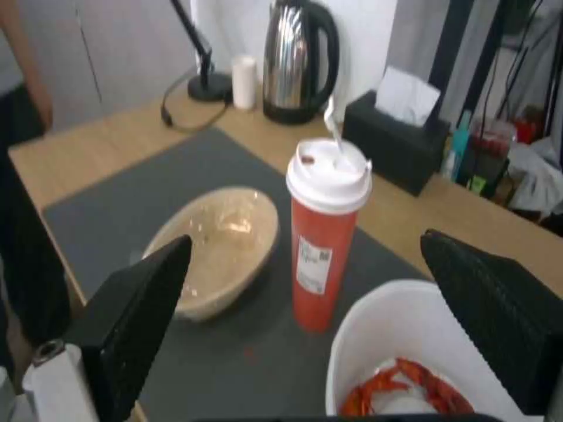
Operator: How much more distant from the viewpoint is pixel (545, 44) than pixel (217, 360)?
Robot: about 163.7 cm
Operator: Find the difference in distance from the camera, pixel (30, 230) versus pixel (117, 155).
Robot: about 20.7 cm
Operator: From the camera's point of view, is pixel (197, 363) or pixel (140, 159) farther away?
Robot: pixel (140, 159)
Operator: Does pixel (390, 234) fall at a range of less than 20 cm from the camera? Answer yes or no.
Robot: no
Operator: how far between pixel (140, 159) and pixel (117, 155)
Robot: about 5.9 cm
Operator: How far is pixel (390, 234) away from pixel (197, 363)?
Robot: about 37.1 cm
